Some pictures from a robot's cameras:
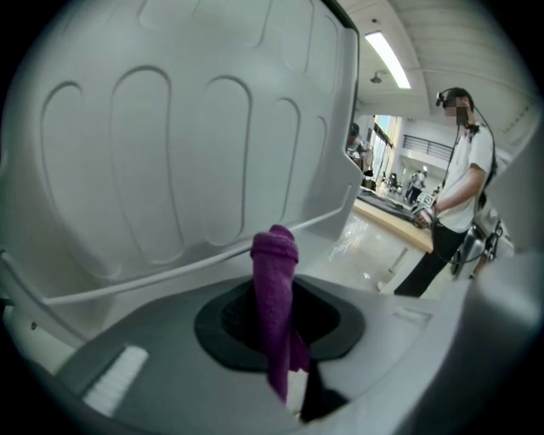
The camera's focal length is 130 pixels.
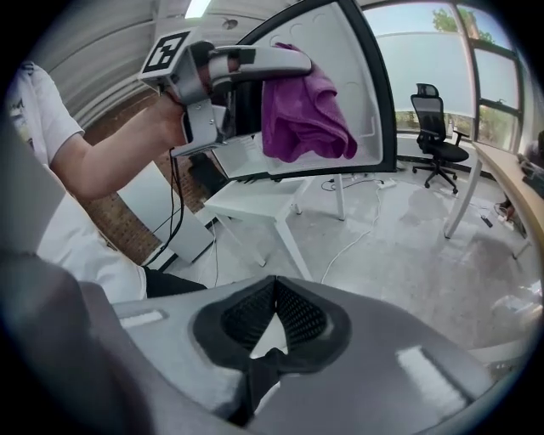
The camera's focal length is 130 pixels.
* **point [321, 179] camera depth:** 152.3cm.
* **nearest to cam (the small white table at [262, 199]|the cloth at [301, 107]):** The cloth.
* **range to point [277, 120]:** 12.4cm.
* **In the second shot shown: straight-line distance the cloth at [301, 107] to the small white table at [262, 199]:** 31.3cm.
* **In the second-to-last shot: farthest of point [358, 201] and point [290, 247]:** Point [358, 201].
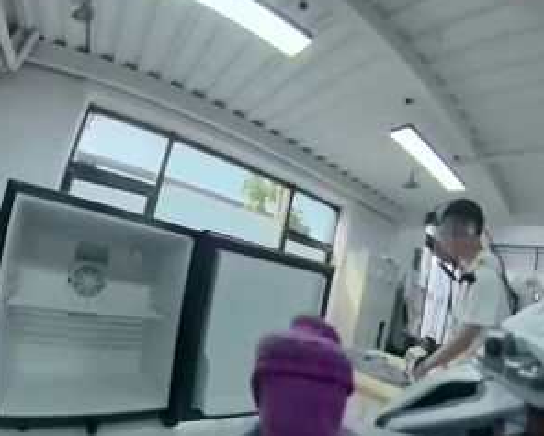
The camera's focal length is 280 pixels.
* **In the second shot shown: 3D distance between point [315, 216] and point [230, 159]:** 84.1cm.
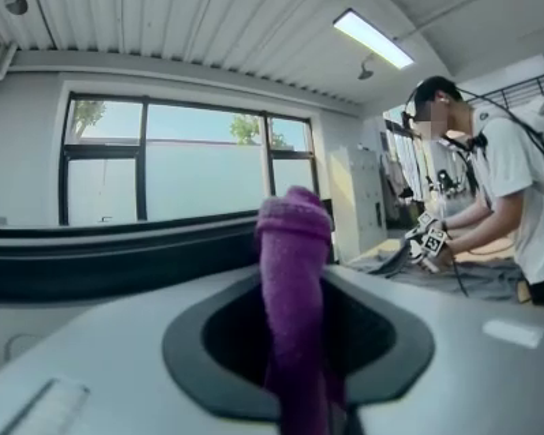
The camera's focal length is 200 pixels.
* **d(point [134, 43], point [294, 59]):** 170.0cm.
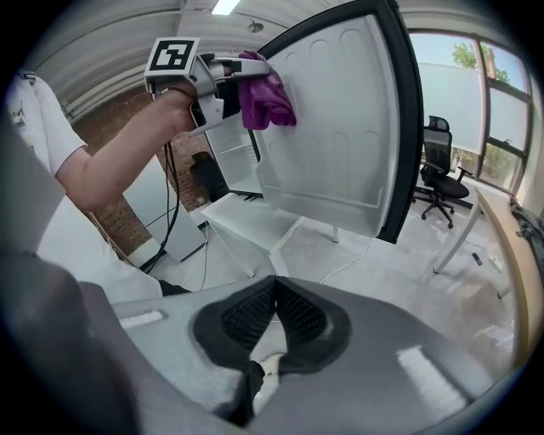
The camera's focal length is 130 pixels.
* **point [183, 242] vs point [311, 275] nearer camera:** Point [311, 275].
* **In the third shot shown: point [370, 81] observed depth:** 201.3cm.
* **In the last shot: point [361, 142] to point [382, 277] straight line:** 93.3cm.
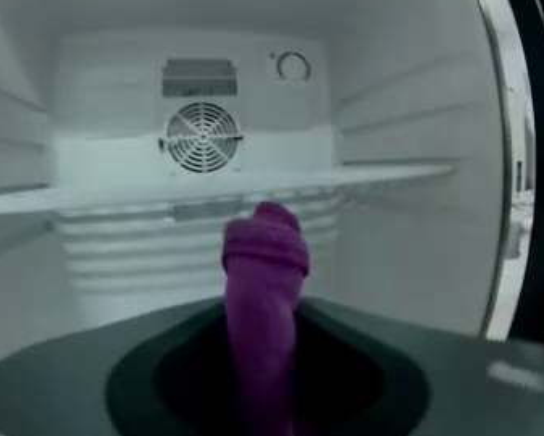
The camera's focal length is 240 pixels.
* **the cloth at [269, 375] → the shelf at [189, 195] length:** 8.0cm.
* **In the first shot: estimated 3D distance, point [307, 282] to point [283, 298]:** 2.1cm.
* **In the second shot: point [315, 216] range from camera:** 114.5cm.
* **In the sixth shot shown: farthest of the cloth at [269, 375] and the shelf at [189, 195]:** The shelf.
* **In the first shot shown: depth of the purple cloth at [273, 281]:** 8.3cm.
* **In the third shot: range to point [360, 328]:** 301.7cm.
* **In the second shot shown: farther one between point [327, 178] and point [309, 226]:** Point [327, 178].
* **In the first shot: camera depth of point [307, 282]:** 8.5cm.
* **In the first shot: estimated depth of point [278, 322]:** 7.6cm.
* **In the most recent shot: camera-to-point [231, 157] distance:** 26.2cm.
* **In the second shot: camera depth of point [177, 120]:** 11.3cm.
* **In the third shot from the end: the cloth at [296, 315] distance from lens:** 8.1cm.
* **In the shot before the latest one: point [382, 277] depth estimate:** 66.3cm.
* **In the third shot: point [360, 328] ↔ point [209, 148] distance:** 269.0cm.
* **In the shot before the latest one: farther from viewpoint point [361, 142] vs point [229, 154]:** Point [229, 154].
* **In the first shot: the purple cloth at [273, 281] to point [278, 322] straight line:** 3.2cm.
